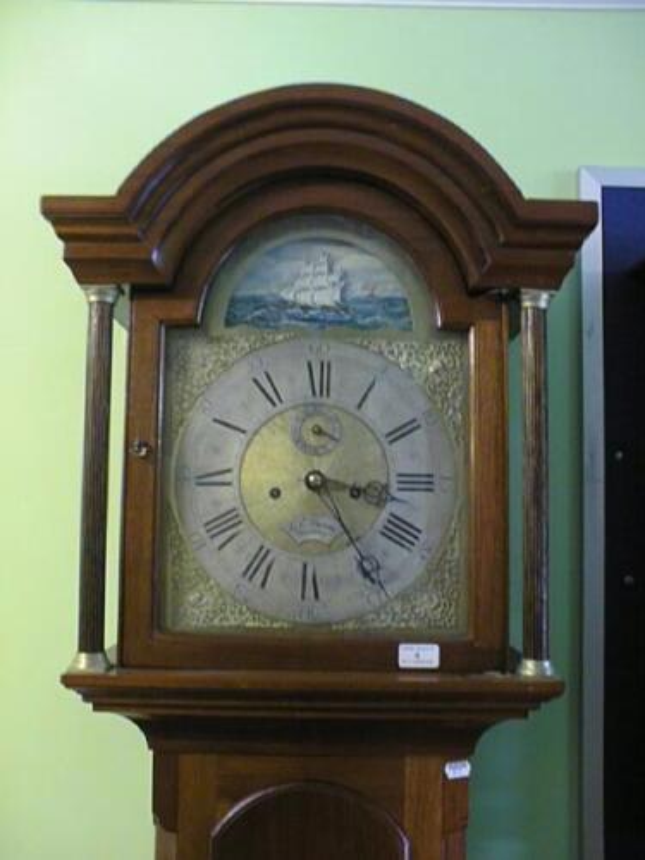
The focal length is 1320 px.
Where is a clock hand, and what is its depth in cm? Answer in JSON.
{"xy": [331, 504], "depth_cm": 128.4}
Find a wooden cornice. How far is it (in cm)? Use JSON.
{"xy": [315, 157], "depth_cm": 128.3}
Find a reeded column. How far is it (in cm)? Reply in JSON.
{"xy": [93, 485], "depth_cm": 126.1}
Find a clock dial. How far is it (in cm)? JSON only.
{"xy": [313, 482], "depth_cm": 128.4}
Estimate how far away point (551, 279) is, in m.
1.271
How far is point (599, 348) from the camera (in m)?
1.541
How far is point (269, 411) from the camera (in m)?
1.294
